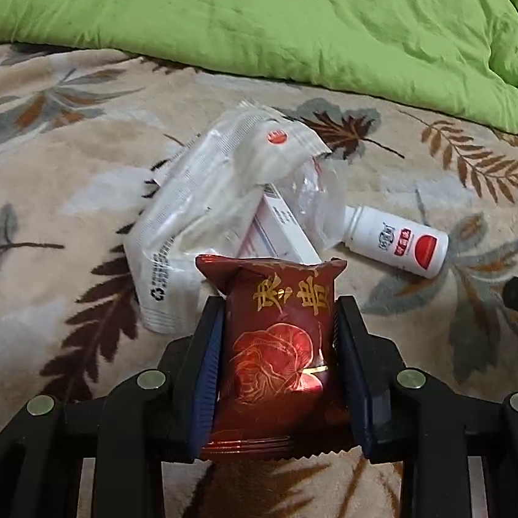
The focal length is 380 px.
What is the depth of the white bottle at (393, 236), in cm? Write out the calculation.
Physical span ~ 3.0 cm
Endpoints: (385, 263), (400, 217)
Apparent span = sqrt((400 - 385)**2 + (263 - 217)**2) = 48 px
Distance = focal length * physical span / apparent span = 380 * 3.0 / 48 = 23.8 cm
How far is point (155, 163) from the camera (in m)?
0.253
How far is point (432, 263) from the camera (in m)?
0.211
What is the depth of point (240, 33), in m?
0.383
